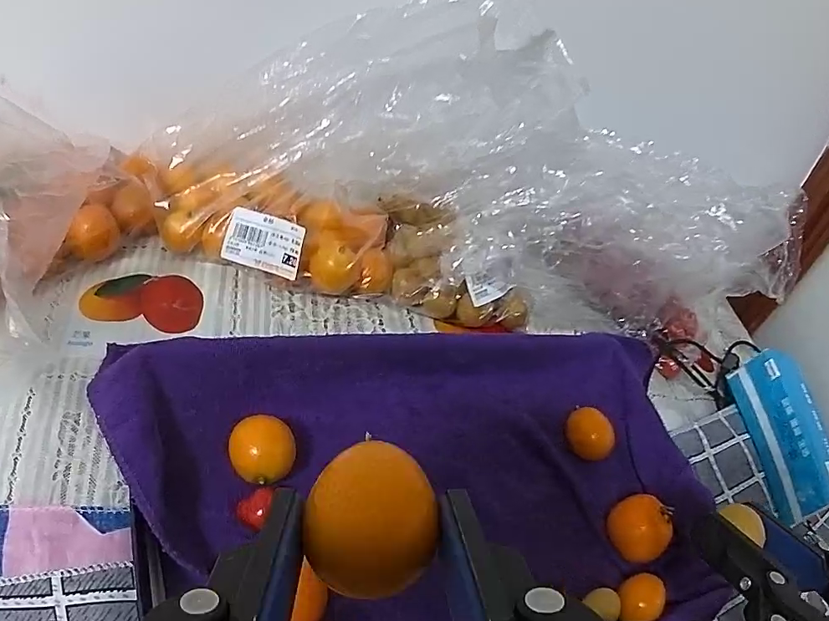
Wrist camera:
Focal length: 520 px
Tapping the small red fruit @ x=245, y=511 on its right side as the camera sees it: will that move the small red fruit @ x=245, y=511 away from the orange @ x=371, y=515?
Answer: Yes
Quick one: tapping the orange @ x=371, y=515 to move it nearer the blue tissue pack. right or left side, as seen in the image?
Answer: Left
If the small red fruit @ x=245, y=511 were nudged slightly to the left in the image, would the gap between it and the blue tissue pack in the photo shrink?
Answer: No
